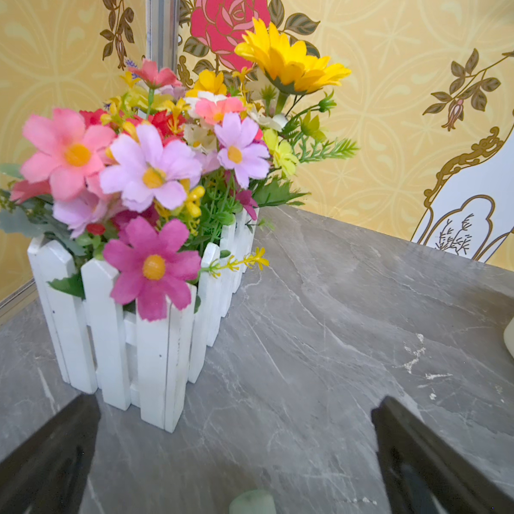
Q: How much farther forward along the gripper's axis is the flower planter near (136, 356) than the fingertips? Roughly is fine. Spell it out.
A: sixty-six millimetres
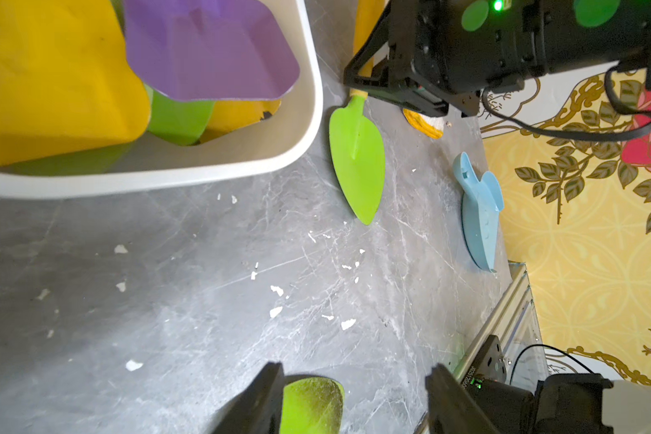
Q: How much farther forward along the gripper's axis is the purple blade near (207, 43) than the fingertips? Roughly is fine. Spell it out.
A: one hundred one millimetres
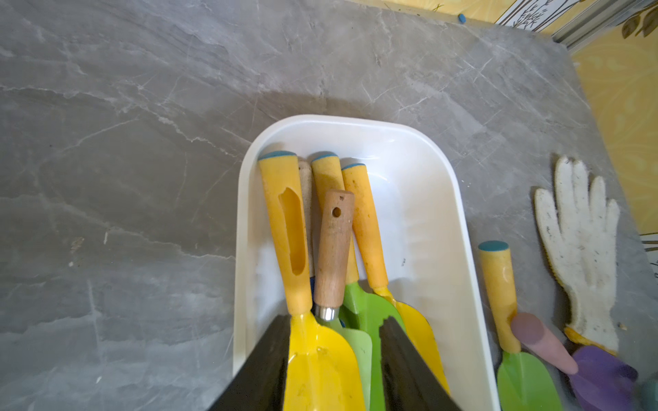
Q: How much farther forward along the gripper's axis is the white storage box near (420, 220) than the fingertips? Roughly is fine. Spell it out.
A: one hundred nineteen millimetres
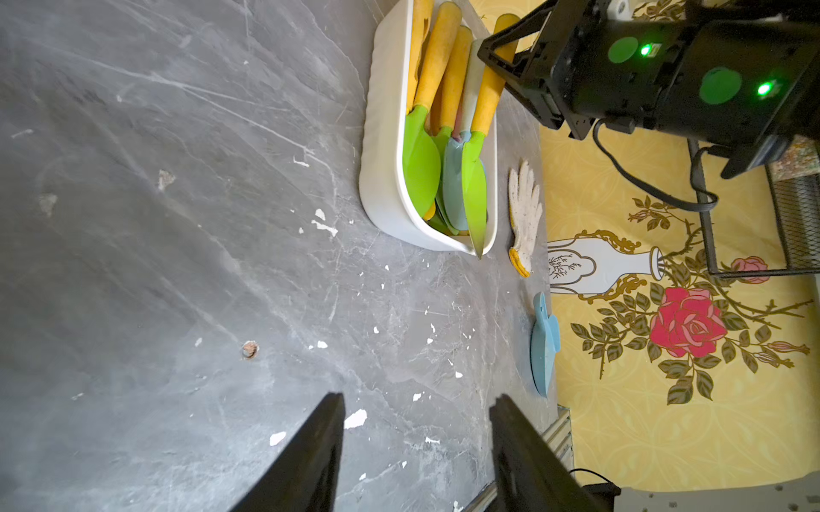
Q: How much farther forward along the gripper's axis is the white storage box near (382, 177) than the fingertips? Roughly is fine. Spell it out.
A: one hundred sixty millimetres
